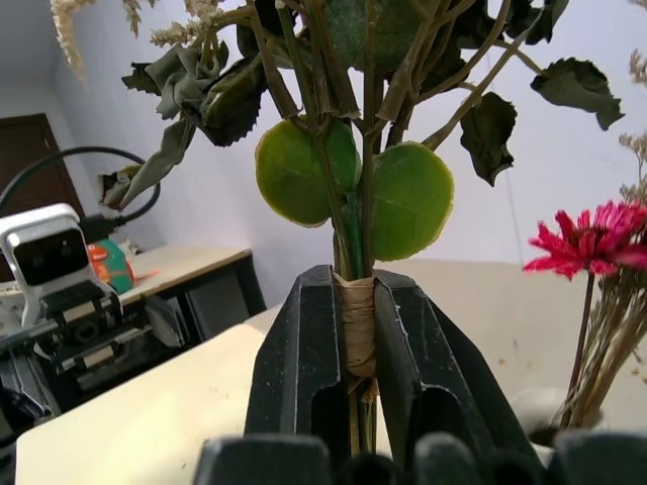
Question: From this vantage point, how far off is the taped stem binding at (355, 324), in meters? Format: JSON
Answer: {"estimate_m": 0.090}

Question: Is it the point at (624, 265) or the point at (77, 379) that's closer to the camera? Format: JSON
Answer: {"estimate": "point at (624, 265)"}

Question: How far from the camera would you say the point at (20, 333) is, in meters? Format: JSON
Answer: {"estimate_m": 0.255}

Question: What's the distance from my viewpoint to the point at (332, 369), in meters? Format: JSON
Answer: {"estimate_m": 0.062}

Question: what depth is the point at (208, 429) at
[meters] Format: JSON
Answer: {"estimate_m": 0.500}

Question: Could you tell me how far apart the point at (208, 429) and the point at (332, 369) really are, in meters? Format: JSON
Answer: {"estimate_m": 0.510}

